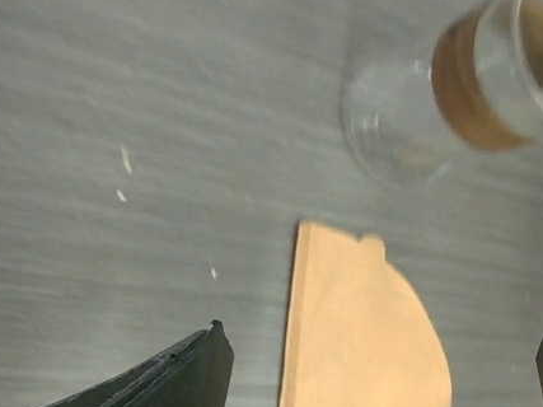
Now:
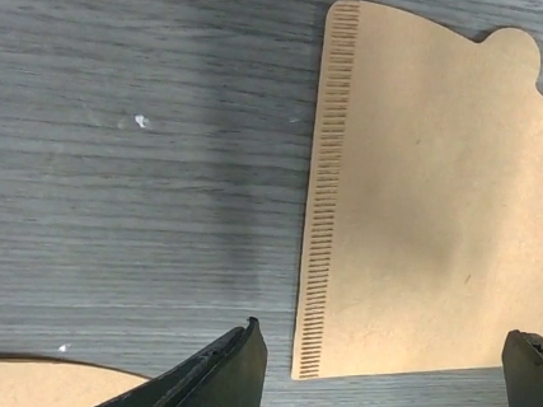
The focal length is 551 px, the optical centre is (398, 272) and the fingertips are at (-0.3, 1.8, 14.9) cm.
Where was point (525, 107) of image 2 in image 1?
[382, 268]
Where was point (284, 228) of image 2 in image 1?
[275, 331]
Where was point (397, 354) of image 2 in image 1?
out of view
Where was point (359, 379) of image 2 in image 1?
out of view
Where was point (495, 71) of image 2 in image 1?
[367, 252]
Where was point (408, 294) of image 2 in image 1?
[340, 371]
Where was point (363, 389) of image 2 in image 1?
out of view
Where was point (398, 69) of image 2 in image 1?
[326, 250]
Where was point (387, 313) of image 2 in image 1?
[329, 383]
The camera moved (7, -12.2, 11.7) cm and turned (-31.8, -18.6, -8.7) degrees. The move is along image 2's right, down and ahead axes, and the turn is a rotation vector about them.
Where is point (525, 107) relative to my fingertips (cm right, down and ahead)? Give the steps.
Same point in image 1: (382, 268)
Lens distortion: small
Corrected for the turn = (382, 268) rotated by (31.8, 18.6, 8.7) degrees = (614, -74)
Shift in y = -74 - 107 = -181 px
Pixels from centre = -74 - 272 = -346 px
Depth = (focal length * move down - pixels from centre * move ahead) / shift = (551 * (-12.2) - (-346) * 11.7) / (-181) = (-6722.2 - (-4048.2)) / (-181) = -2674 / (-181) = 14.8 cm
Right of the camera = (x - centre x) * depth / focal length = (525 - 398) * 14.8 / 551 = 3.4 cm
Down from the camera = (y - centre y) * depth / focal length = (107 - 272) * 14.8 / 551 = -4.4 cm
From the fingertips = (right, down, depth) - fingertips = (3.4, -4.4, 14.8) - (-0.3, 1.8, 14.9) = (3.7, -6.2, -0.1) cm
Between the fingers? no
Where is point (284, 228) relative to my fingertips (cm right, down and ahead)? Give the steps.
Same point in image 1: (275, 331)
Lens distortion: small
Corrected for the turn = (275, 331) rotated by (31.8, 18.6, 8.7) degrees = (474, 0)
Shift in y = 0 - 228 = -228 px
Pixels from centre = 0 - 272 = -272 px
Depth = (focal length * move down - pixels from centre * move ahead) / shift = (551 * (-12.2) - (-272) * 11.7) / (-228) = (-6722.2 - (-3182.4)) / (-228) = -3539.8 / (-228) = 15.5 cm
Right of the camera = (x - centre x) * depth / focal length = (284 - 398) * 15.5 / 551 = -3.2 cm
Down from the camera = (y - centre y) * depth / focal length = (228 - 272) * 15.5 / 551 = -1.2 cm
From the fingertips = (right, down, depth) - fingertips = (-3.2, -1.2, 15.5) - (-0.3, 1.8, 14.9) = (-2.9, -3.0, 0.6) cm
Between the fingers? no
